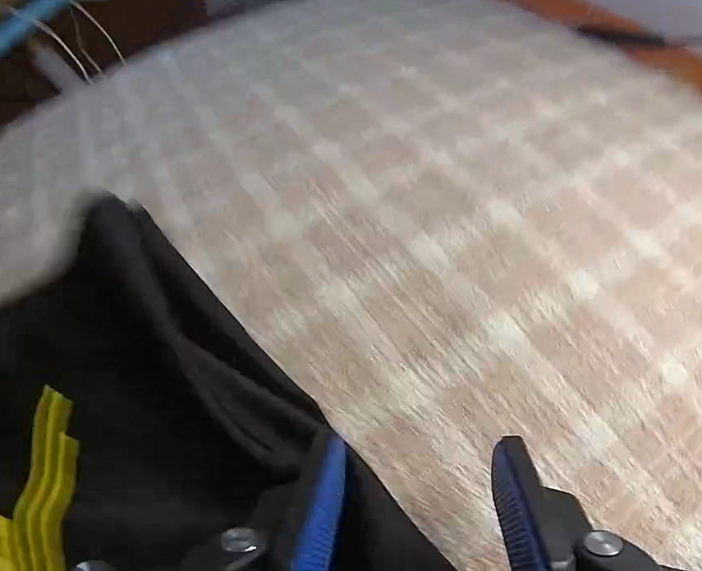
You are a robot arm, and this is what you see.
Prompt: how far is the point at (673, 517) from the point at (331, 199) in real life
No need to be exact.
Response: ~21 cm

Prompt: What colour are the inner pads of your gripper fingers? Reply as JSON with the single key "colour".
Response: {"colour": "blue"}

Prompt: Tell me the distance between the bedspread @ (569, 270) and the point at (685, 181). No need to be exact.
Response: ~10 cm

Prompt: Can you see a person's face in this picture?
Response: No, there is no face in view.

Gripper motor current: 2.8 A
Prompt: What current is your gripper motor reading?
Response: My gripper motor current reads 2.8 A.

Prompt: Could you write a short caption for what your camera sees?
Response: A gripper reaches over a dark cloth with yellow markings lying on a pale checked surface.

